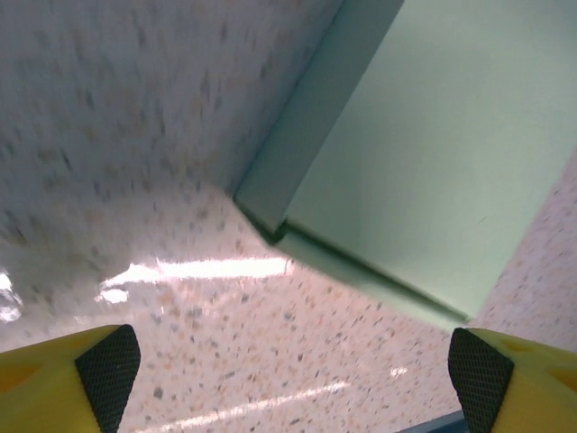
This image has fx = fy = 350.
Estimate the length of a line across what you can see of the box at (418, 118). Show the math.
Actual size: about 10.3 cm
Opposite edges: (312, 58), (547, 192)
Size in the image = sqrt((547 - 312)^2 + (192 - 58)^2) = 271 px
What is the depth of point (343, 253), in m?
0.105
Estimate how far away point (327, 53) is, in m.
0.115
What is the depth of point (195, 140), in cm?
11.4
